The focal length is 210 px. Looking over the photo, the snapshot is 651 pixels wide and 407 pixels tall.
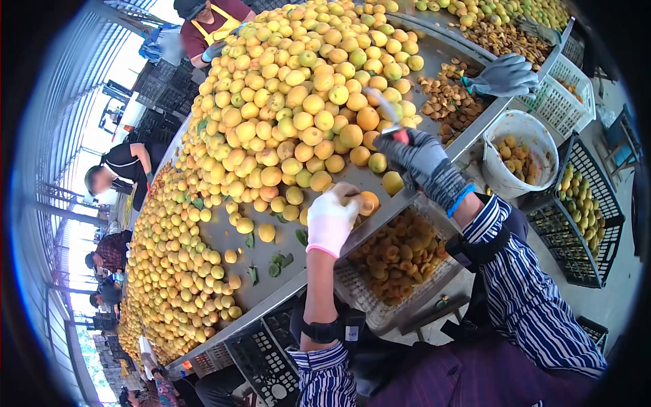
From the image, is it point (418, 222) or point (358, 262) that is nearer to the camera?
point (418, 222)

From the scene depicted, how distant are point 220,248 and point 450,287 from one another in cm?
83.7

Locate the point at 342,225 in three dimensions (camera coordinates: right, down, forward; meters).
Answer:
(0.017, 0.023, 0.308)

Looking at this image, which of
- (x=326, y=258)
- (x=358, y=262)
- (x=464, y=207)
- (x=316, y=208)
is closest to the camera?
(x=464, y=207)

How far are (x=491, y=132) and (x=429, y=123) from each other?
0.309 metres

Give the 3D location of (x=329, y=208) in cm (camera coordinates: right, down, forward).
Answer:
(-0.4, -0.3, 30.7)

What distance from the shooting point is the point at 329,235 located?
0.298 metres

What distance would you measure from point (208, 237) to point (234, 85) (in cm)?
50.9

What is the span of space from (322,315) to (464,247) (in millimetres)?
239

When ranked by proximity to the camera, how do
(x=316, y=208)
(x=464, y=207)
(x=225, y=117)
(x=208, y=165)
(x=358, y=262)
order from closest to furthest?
(x=464, y=207)
(x=316, y=208)
(x=225, y=117)
(x=208, y=165)
(x=358, y=262)

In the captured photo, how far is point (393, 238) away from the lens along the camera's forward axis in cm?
68.3

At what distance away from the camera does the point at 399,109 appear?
0.379 meters

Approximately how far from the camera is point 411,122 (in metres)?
0.403

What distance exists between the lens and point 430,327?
2.137 ft

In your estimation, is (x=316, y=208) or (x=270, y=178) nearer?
(x=316, y=208)

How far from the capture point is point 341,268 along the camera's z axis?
26.22 inches

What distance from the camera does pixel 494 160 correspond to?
0.472m

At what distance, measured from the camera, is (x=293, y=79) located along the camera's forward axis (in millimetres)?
413

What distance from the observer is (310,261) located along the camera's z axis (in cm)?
30.5

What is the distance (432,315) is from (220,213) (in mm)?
858

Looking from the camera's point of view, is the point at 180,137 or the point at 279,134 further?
the point at 180,137

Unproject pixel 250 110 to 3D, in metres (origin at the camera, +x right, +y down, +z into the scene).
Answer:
(-0.209, -0.257, 0.466)

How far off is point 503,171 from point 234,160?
76.3 centimetres
